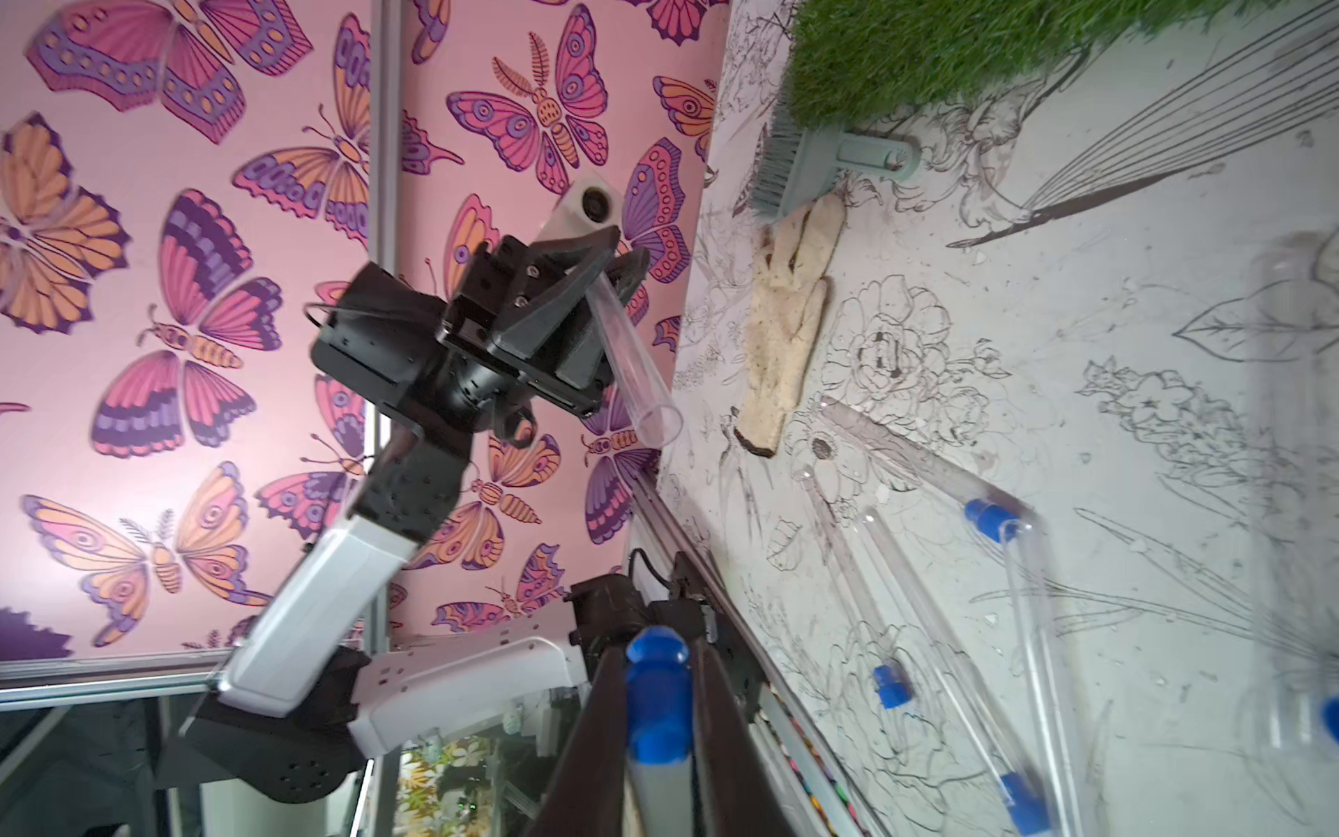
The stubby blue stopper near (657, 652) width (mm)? approx. 11 mm
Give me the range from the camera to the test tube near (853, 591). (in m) approx. 0.331 m
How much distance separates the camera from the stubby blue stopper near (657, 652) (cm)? approx. 8.9 cm
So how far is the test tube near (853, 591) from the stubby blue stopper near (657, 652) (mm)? approx. 288 mm
